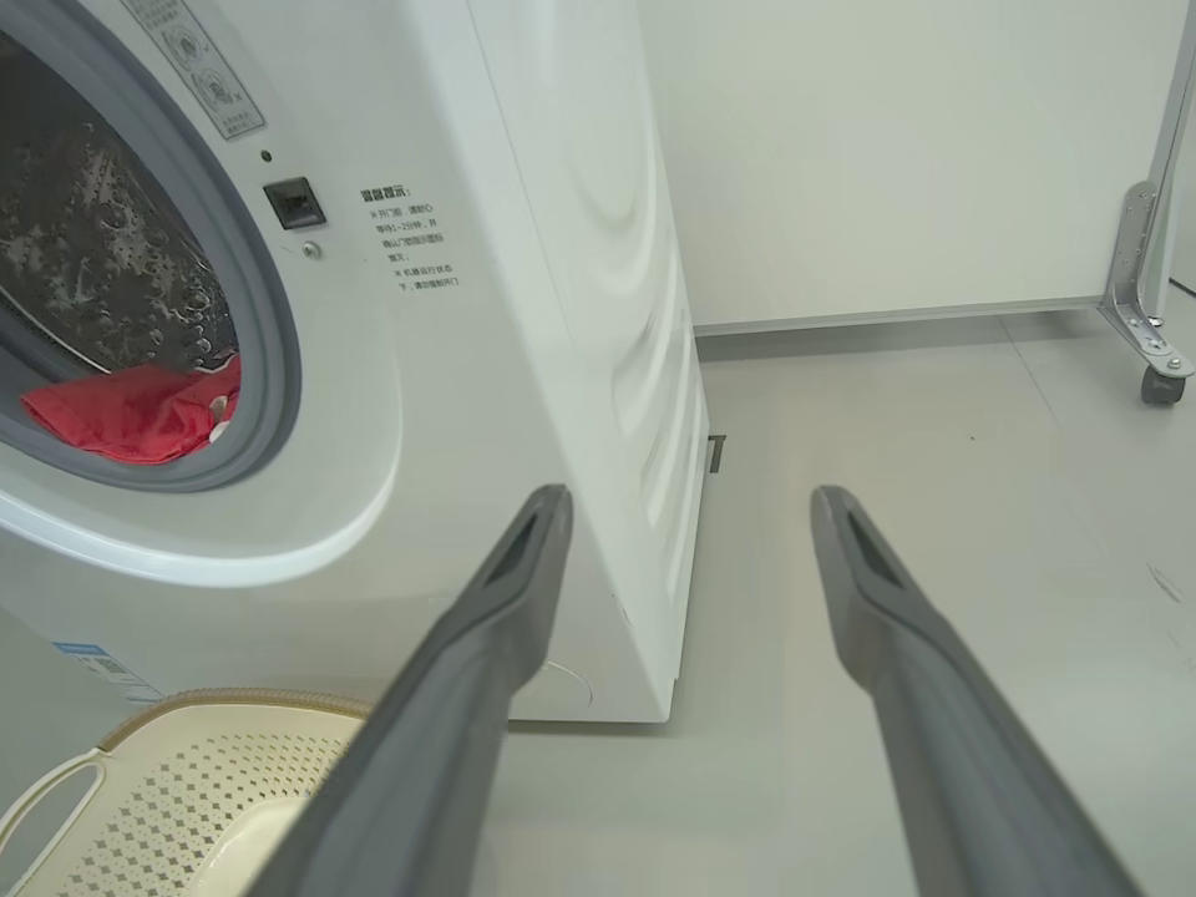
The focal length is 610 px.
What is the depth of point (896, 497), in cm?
66.9
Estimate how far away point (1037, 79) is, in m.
0.640
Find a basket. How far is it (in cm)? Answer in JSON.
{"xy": [216, 761], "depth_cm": 46.4}
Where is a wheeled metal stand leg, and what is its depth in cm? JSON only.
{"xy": [1169, 371], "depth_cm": 67.9}
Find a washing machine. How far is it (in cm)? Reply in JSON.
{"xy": [327, 194], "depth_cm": 25.5}
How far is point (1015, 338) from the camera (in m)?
0.871
